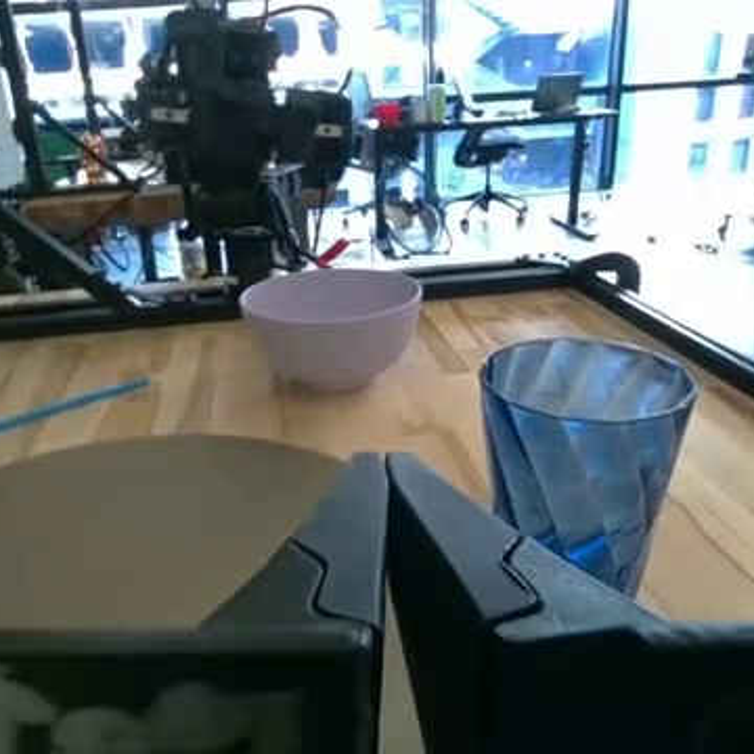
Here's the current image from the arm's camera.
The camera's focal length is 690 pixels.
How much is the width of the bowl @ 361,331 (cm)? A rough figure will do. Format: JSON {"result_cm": 12}
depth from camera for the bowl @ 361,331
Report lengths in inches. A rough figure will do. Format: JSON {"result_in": 20}
